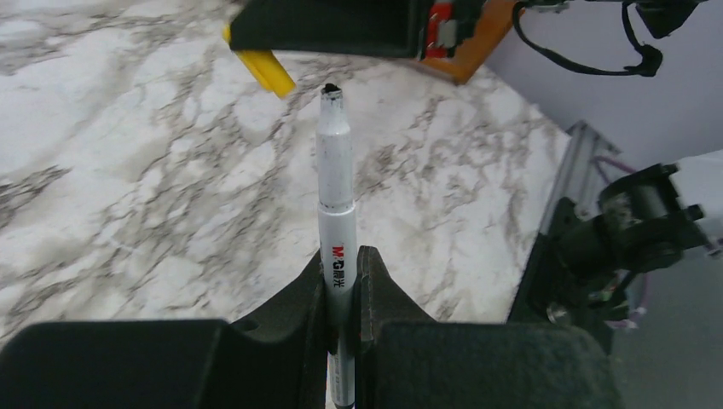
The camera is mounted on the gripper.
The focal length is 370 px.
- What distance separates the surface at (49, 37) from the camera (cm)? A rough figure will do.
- 32 centimeters.
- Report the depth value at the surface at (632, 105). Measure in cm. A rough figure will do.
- 59 centimeters.
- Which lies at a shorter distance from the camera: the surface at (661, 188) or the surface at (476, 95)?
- The surface at (661, 188).
